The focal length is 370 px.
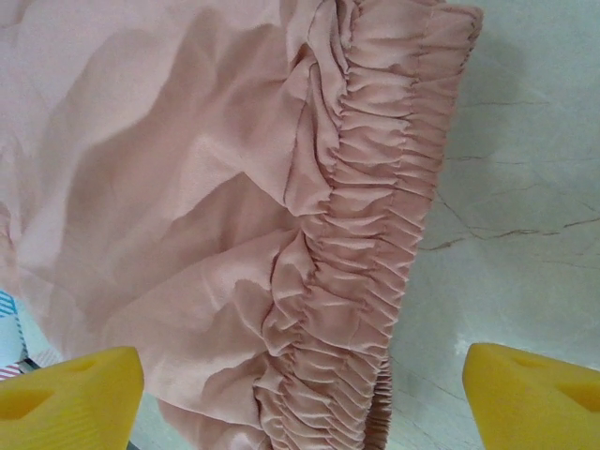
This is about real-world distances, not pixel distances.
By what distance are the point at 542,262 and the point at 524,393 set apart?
0.060 metres

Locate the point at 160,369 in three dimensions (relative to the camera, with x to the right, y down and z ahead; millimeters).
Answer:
(-53, 57, 144)

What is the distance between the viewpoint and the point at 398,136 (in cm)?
9.7

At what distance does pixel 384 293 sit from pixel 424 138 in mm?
43

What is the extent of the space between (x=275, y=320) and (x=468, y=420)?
89 millimetres

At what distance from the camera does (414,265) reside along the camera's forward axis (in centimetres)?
14.2

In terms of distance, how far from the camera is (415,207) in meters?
0.099

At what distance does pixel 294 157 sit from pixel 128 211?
11.6 cm

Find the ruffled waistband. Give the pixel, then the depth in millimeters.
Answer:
[375,235], 103 millimeters

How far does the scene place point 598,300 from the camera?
0.108 metres

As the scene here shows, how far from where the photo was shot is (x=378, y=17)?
0.094 m

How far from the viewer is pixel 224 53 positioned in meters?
0.141

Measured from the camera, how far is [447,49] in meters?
0.091

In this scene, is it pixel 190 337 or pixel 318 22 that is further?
pixel 190 337

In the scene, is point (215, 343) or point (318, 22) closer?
point (318, 22)

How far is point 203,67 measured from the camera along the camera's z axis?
0.150m

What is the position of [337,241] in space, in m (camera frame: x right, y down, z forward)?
(0.012, 0.004, 0.106)
